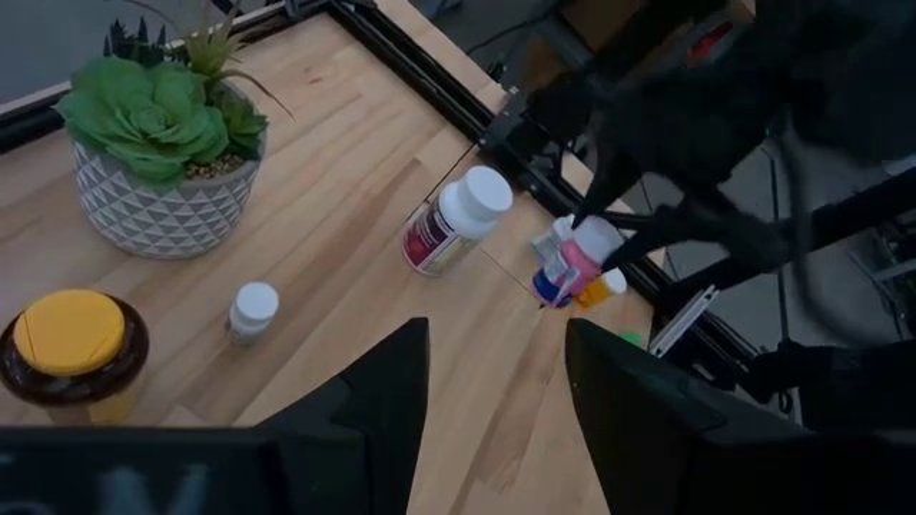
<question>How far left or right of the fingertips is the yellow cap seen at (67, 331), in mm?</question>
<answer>It comes to 228 millimetres to the left.</answer>
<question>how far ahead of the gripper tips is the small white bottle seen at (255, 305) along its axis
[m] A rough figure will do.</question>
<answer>I'd say 0.25 metres.</answer>
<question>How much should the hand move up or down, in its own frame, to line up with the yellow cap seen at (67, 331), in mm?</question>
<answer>For the arm to point straight at the yellow cap seen at (67, 331), its up/down shift in gripper coordinates is 67 millimetres down.</answer>
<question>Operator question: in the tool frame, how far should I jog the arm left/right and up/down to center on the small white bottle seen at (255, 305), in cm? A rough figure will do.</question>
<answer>Go 18 centimetres to the left and 11 centimetres down.</answer>
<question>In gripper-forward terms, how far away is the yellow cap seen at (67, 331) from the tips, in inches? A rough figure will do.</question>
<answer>5 inches more.</answer>
